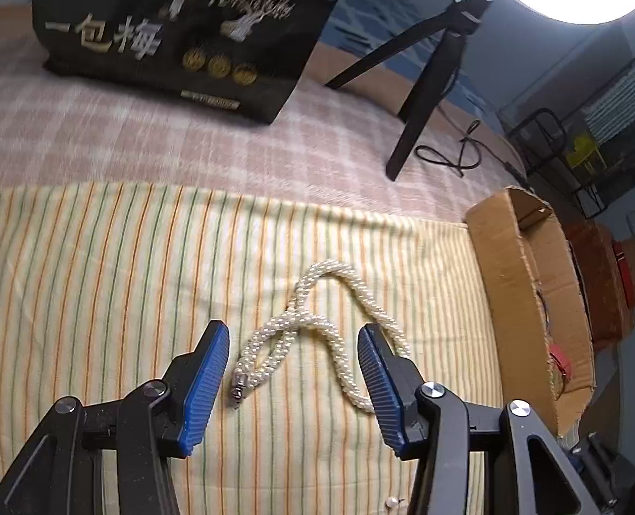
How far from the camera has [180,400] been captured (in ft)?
0.226

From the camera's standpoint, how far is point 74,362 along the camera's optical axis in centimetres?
11.5

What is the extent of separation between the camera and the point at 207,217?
7.10 inches

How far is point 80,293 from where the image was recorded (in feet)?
0.421

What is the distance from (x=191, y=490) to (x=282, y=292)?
0.422 feet

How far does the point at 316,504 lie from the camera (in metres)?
0.143

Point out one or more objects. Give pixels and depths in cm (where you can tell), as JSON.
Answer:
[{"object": "black tripod", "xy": [426, 73]}, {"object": "black printed bag", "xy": [188, 17], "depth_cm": 14.9}, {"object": "thick pearl rope necklace", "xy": [320, 324]}, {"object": "striped cloth", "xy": [62, 285], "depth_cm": 12.4}]

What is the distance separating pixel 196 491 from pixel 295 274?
0.144m

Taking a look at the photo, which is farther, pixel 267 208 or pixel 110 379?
pixel 267 208

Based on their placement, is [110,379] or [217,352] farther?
[110,379]

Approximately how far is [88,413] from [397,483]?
199 millimetres

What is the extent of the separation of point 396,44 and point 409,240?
18.8cm

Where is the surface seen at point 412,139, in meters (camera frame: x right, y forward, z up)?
(0.092, 0.271, 0.110)

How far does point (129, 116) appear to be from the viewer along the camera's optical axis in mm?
178

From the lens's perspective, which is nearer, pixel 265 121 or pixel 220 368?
pixel 220 368

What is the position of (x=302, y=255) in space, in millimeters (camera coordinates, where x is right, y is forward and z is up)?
(-10, 202, 1)

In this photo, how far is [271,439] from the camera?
15.0 centimetres

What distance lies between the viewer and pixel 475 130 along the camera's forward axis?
1.509ft
